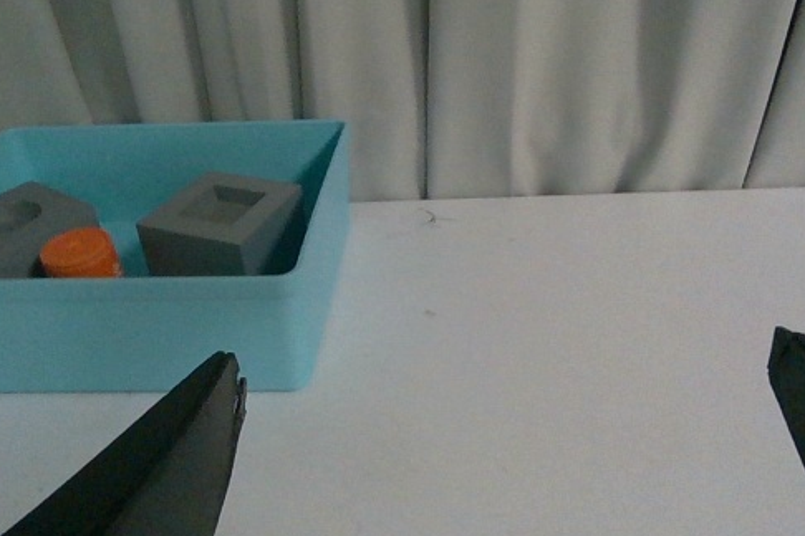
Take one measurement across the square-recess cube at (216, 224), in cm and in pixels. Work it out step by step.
Physical size: about 11.3 cm
Edges: (138, 224), (294, 224)
Size in the image = 294 - 138 = 156 px
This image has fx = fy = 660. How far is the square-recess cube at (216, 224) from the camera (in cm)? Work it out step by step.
Distance = focal length * physical size / size in the image = 660 * 11.3 / 156 = 47.8 cm
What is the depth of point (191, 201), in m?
0.508
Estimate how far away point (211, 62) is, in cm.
58.3
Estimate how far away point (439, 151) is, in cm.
64.0
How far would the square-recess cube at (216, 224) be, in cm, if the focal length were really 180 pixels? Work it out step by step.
Distance = focal length * physical size / size in the image = 180 * 11.3 / 156 = 13.0 cm
